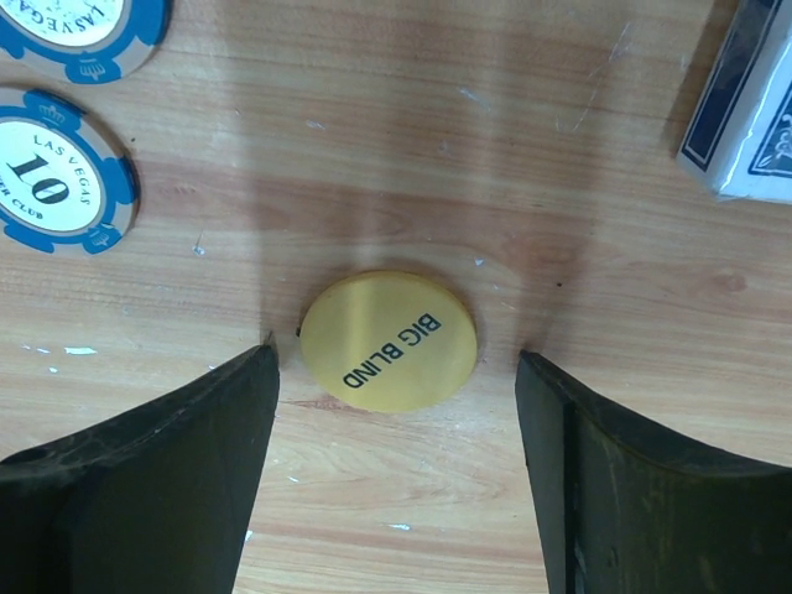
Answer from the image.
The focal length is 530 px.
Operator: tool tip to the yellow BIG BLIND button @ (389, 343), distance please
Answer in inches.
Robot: Looks like 0.4in.
